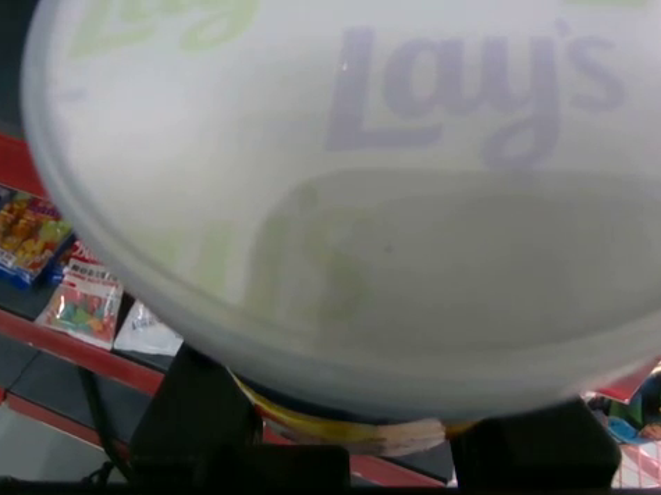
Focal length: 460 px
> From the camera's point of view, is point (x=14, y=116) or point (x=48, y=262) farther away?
Point (x=48, y=262)
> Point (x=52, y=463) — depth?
~96.2 cm
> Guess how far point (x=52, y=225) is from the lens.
~73.6 cm
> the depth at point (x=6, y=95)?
~34.7 cm
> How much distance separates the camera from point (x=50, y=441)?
~98.4 cm
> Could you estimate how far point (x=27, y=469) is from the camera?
~96.2 cm
